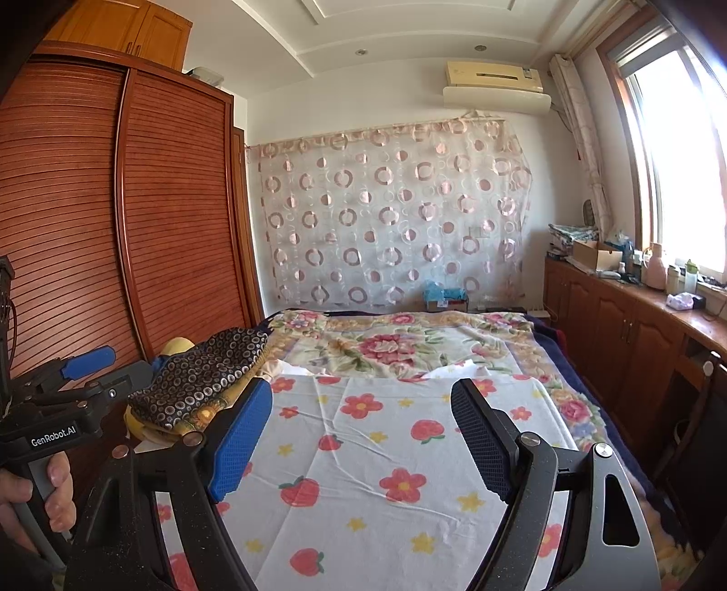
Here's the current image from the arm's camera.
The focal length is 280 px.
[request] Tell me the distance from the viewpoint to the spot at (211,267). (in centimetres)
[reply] 116.5 centimetres
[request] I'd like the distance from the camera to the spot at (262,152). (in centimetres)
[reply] 204.9 centimetres
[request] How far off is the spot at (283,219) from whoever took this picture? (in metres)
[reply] 2.201 metres
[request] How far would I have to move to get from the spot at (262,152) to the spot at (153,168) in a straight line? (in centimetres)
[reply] 154.3 centimetres
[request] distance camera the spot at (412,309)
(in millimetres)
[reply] 2249 millimetres
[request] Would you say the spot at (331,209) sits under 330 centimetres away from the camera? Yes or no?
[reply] Yes
